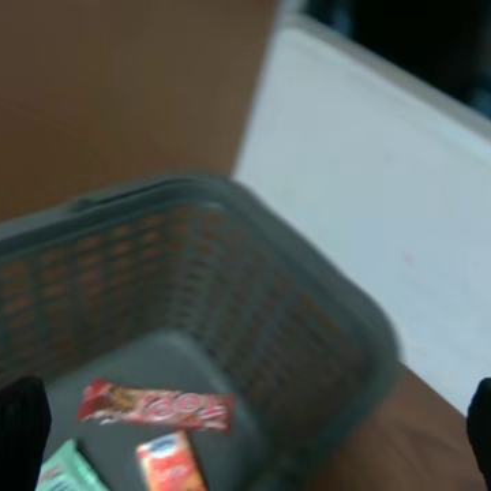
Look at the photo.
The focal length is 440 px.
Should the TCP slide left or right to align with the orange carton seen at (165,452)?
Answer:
Left
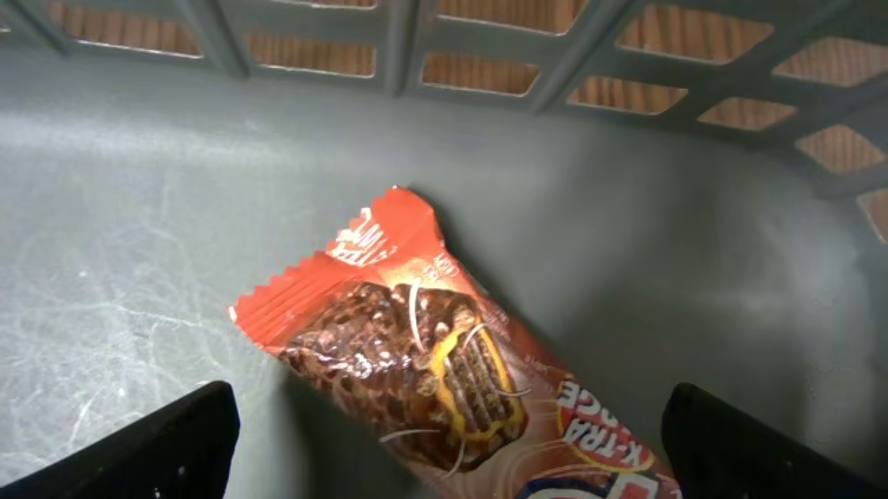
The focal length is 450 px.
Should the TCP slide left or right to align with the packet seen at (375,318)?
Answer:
Left
